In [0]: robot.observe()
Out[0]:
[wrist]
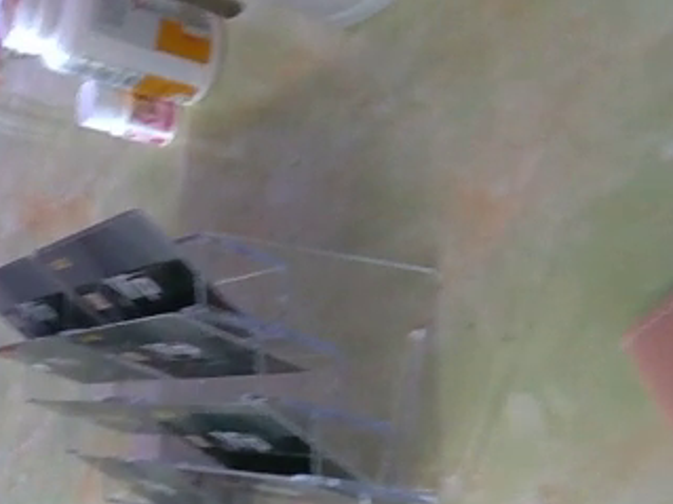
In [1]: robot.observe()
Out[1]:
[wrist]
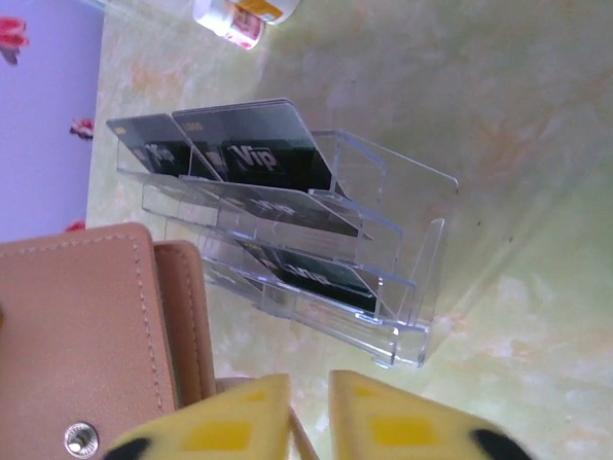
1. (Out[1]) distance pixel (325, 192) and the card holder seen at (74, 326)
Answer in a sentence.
It comes to 8.8 cm.
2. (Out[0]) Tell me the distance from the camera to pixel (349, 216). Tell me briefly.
About 33.8 cm.
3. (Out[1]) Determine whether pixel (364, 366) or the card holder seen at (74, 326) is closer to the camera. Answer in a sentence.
The card holder seen at (74, 326) is nearer.
